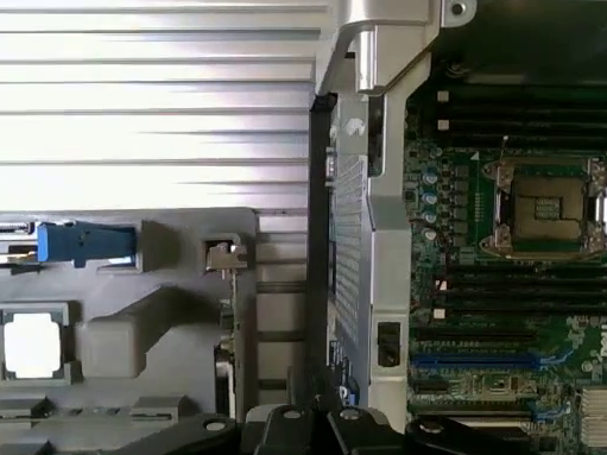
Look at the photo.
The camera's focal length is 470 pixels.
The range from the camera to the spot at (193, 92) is 36.0 centimeters.
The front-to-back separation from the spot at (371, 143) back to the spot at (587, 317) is 15.0 centimeters.
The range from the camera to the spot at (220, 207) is 36.2 centimeters.
